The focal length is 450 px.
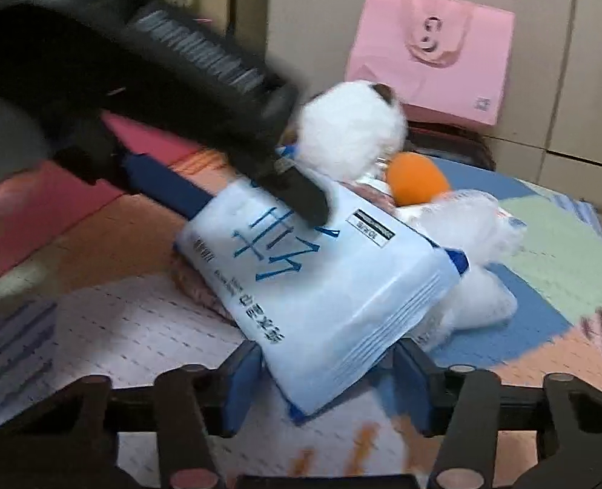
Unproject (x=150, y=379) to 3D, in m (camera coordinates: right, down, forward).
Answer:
(-0.060, 0.053, 0.165)

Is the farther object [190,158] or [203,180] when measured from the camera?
[190,158]

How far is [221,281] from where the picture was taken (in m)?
0.184

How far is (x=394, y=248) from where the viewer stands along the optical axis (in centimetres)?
14.8

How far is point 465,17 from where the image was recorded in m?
0.775

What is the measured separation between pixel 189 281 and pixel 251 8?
1177 millimetres

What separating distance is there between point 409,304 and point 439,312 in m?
0.038

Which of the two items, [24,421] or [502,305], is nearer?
[24,421]

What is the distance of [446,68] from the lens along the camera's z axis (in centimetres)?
79.8

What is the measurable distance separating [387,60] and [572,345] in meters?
0.769

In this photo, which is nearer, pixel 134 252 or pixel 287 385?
pixel 287 385

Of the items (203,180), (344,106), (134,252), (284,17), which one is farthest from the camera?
(284,17)

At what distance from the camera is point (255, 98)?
0.339ft

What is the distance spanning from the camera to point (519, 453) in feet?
0.428

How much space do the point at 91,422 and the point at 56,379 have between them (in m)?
0.109

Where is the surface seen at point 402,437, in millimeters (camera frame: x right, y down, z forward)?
(35, 69, 148)

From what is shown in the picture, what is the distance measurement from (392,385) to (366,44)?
824 mm

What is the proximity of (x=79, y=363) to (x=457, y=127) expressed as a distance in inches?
33.88

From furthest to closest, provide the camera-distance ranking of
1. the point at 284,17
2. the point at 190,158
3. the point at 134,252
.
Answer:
1. the point at 284,17
2. the point at 190,158
3. the point at 134,252

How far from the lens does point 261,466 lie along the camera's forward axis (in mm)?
136

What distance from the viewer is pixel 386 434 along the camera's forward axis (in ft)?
0.489

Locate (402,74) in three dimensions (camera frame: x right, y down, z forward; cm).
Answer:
(19.6, -33.5, 82.9)

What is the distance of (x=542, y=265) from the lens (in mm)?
250
